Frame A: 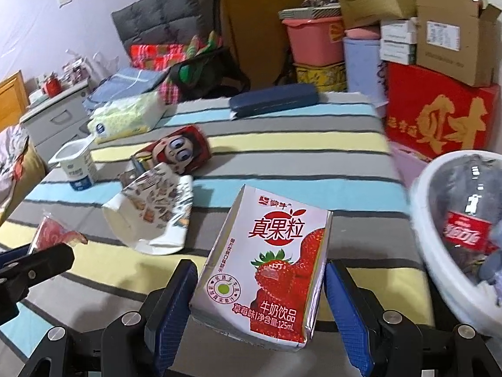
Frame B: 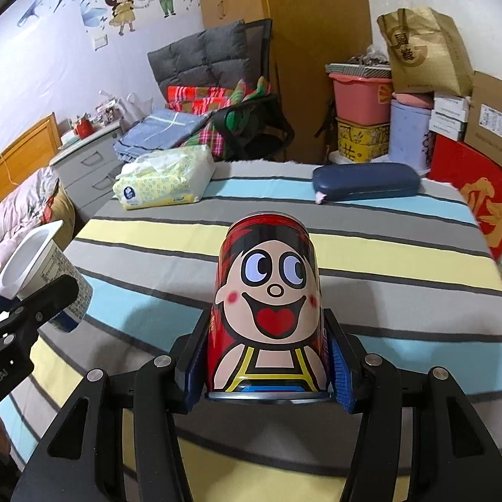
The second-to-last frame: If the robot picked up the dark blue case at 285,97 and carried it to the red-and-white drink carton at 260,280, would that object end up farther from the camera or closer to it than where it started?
closer

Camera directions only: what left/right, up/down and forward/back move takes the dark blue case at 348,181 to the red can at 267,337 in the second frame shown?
98 mm left / 113 mm down / 182 mm back

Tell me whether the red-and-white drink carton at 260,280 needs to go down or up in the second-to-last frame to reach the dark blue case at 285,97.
up

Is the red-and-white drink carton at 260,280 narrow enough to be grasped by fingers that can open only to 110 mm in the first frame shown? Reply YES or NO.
YES

